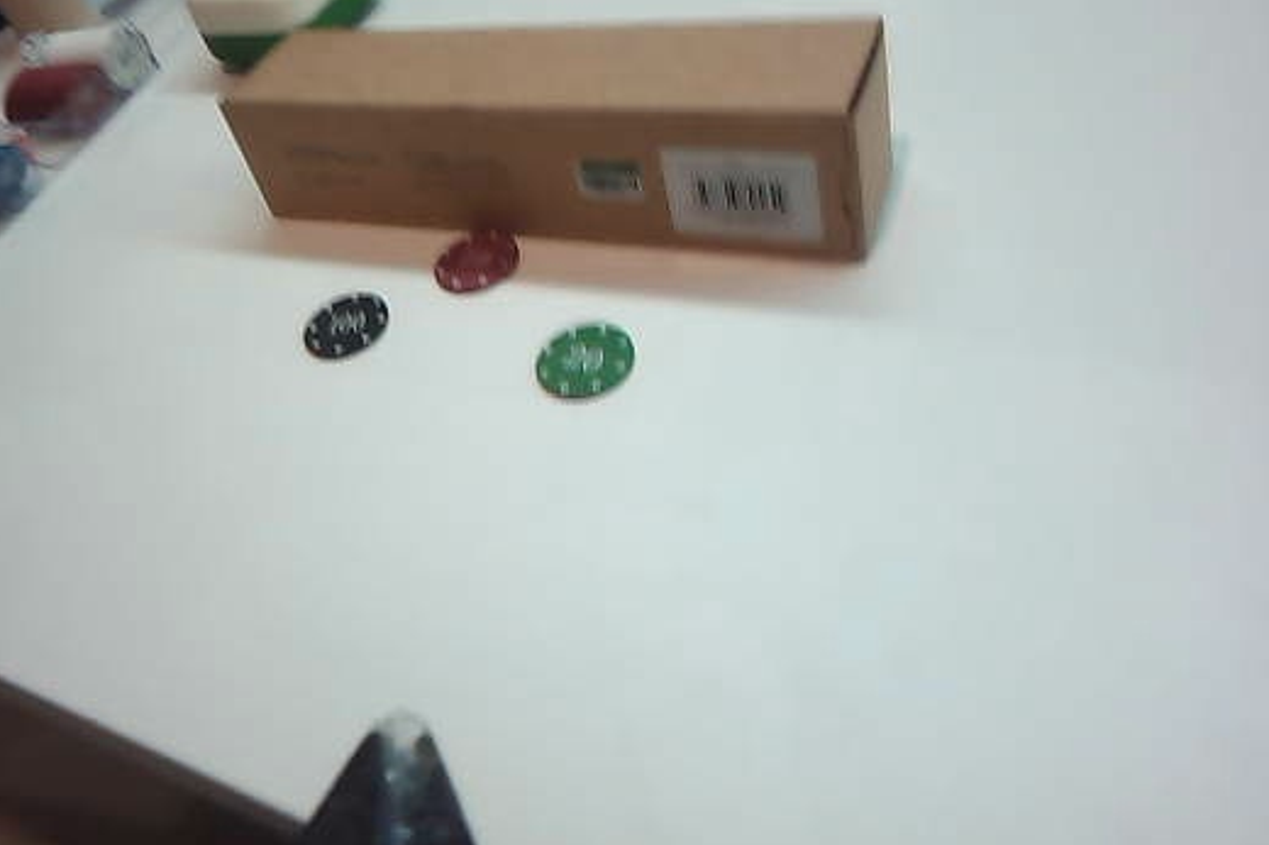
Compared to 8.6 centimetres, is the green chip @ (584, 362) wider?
Nope.
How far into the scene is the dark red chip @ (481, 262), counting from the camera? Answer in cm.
It's about 48.6 centimetres away.
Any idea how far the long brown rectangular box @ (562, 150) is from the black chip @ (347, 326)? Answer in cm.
My estimate is 12.0 centimetres.
